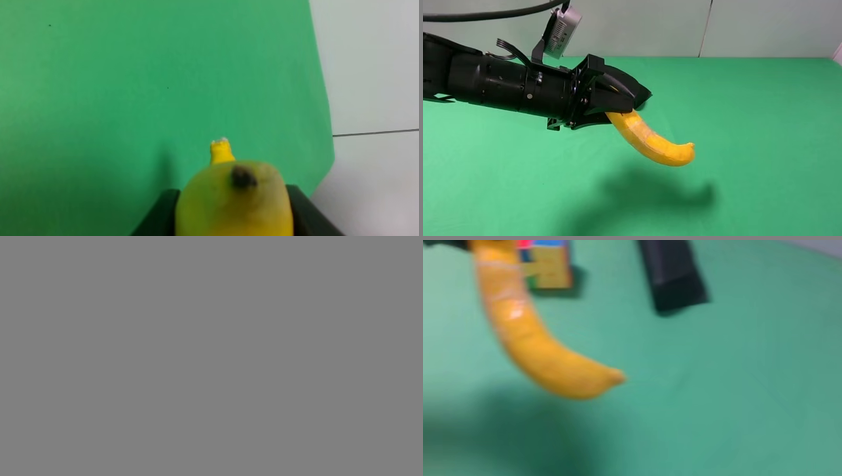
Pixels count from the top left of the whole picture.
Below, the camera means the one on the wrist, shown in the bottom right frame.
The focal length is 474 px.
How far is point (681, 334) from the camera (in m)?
0.532
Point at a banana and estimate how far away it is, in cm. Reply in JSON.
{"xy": [526, 336], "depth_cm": 32.7}
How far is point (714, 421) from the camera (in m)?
0.451
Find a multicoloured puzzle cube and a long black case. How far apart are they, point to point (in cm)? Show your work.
Multicoloured puzzle cube: at (546, 254), depth ≈ 56.2 cm
Long black case: at (669, 262), depth ≈ 55.1 cm
Offset across the image ≈ 14.5 cm
Depth offset = 56.2 - 55.1 = 1.1 cm
Straight-line distance = √(offset across the image² + depth offset²) = √(14.5² + 1.1²) = 14.5 cm
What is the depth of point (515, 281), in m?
0.336
